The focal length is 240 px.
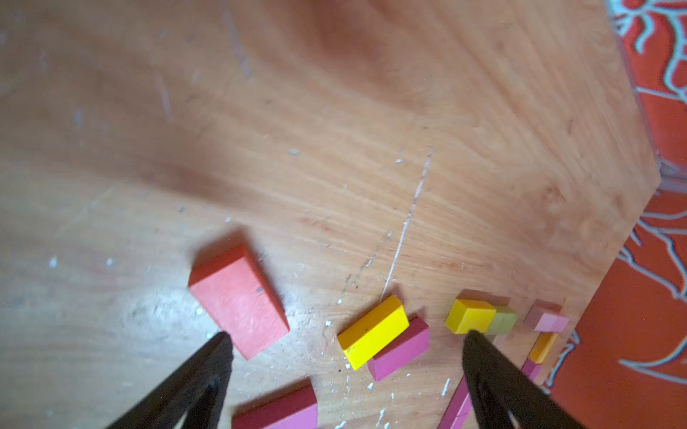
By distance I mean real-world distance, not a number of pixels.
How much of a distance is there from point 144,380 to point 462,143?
0.252m

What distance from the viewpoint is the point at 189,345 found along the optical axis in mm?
140

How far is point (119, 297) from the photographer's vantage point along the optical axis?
0.117 meters

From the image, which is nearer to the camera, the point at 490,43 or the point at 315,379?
the point at 490,43

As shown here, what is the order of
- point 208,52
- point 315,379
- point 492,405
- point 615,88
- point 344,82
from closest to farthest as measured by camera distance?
point 492,405 → point 208,52 → point 344,82 → point 315,379 → point 615,88

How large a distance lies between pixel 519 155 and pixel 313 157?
0.204 meters

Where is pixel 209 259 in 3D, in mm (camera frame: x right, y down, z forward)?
(-75, 26, 131)

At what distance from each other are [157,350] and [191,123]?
0.387 ft

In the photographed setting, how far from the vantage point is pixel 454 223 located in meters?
0.215

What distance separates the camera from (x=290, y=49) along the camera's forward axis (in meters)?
0.117

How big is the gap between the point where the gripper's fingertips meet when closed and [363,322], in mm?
102

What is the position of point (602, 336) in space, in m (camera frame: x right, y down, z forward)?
(0.537, 0.255, 0.505)

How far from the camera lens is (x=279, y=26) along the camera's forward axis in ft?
0.368

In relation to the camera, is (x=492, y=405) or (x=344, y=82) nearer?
(x=492, y=405)

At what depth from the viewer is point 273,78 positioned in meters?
0.117

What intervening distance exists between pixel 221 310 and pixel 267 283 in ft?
0.096

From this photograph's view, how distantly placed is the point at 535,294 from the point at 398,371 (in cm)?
24.5

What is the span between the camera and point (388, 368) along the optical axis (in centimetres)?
21.1

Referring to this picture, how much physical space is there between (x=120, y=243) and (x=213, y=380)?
0.248ft

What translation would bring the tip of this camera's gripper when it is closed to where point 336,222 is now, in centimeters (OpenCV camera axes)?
(-0.7, -4.1, 6.3)

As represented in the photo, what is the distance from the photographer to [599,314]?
1.697ft

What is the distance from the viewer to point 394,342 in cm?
21.0

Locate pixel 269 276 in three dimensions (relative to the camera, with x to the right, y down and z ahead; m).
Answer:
(-0.048, 0.040, 0.149)

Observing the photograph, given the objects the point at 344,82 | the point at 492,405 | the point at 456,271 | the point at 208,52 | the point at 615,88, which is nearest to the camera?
the point at 492,405

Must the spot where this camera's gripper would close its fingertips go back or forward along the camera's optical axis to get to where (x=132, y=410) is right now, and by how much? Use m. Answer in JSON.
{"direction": "back", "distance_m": 0.035}

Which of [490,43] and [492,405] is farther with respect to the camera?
[490,43]

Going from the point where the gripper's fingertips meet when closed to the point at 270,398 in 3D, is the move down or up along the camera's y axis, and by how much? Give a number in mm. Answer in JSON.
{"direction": "down", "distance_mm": 83}
